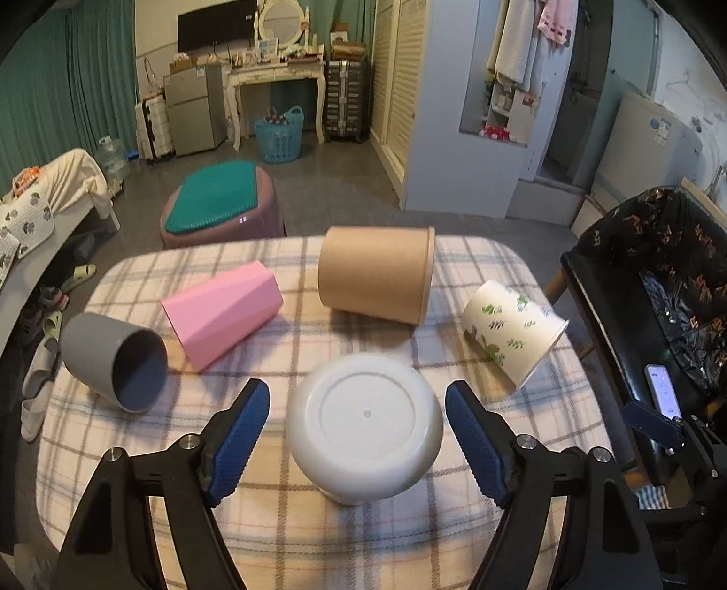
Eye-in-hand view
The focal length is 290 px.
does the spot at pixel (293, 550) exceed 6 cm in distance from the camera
Yes
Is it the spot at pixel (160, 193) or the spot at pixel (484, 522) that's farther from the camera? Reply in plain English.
Of the spot at pixel (160, 193) and the spot at pixel (484, 522), the more remote from the camera is the spot at pixel (160, 193).
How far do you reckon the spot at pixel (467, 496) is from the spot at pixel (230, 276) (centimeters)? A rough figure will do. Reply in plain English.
The 3D distance between the spot at pixel (467, 496) and the spot at pixel (230, 276) comes to 25 cm.
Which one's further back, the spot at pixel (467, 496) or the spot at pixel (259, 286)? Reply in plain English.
Of the two, the spot at pixel (467, 496) and the spot at pixel (259, 286), the farther is the spot at pixel (259, 286).
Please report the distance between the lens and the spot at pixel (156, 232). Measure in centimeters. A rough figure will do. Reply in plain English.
Measured from the camera, the spot at pixel (156, 232) is 120 cm away.
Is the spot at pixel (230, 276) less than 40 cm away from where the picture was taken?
Yes
